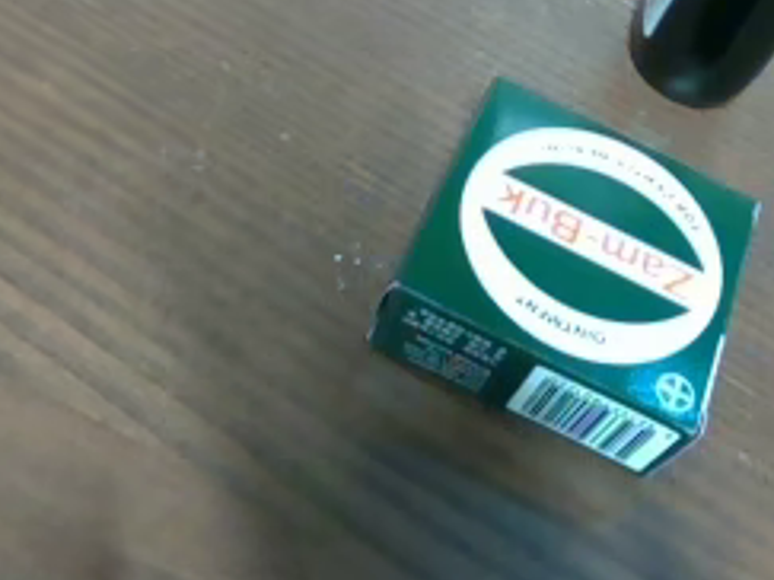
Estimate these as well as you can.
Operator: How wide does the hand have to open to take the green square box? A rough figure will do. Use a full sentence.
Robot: For the green square box, the width is 0.06 m.
